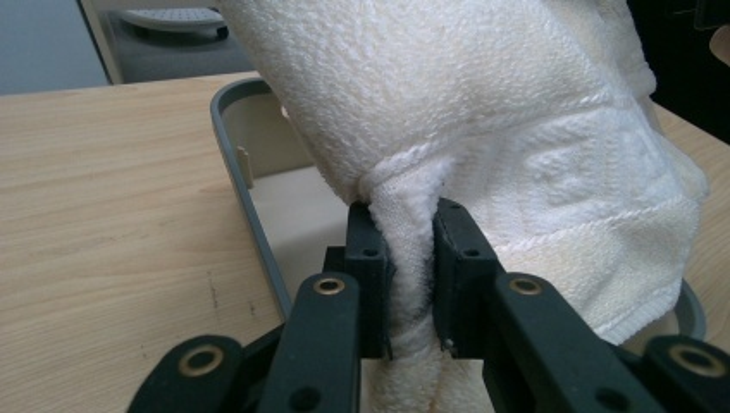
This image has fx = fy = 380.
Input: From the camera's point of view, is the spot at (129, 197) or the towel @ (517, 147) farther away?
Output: the spot at (129, 197)
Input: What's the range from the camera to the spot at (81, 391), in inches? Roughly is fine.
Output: 8 in
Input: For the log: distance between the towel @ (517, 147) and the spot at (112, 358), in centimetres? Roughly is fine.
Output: 24 cm
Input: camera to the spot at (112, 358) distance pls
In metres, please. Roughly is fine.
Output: 0.21 m
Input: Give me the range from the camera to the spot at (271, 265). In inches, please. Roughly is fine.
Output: 6 in
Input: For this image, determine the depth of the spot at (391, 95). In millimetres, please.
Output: 86 mm
